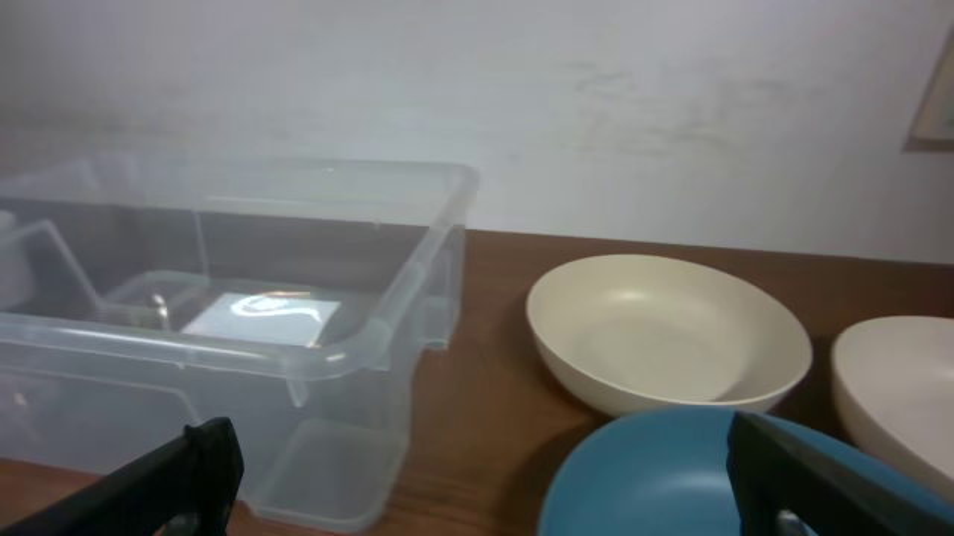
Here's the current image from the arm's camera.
Robot, how far are your fingertips from the blue bowl located at (641, 483)?
8.6 inches away.
